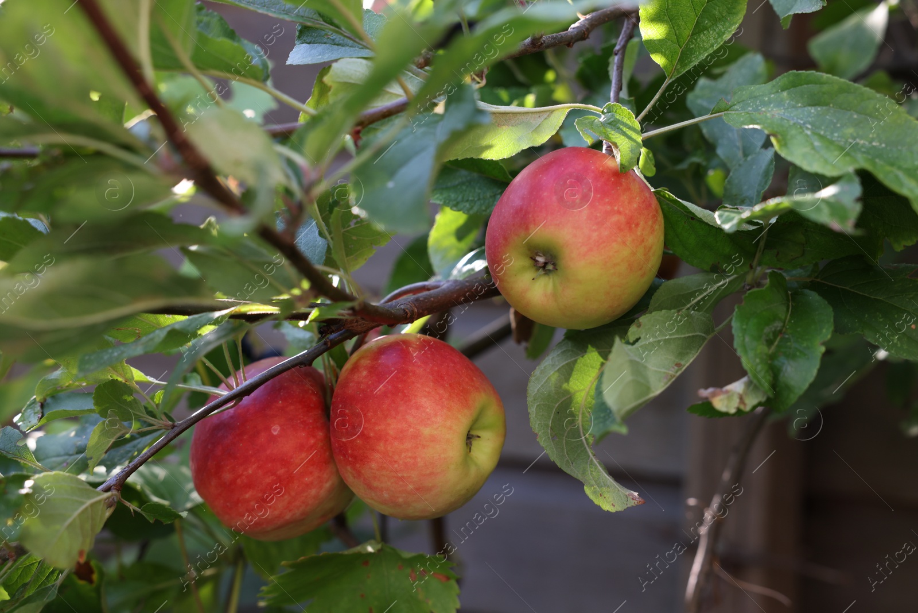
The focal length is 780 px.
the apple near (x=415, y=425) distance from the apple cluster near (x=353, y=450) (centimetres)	2.6
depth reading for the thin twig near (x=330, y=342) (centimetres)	29.3
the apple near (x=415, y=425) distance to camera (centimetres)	29.4
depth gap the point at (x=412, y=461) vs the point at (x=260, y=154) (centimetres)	9.4
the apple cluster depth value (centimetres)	29.8
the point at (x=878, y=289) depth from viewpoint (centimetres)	28.1
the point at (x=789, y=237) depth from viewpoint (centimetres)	28.2
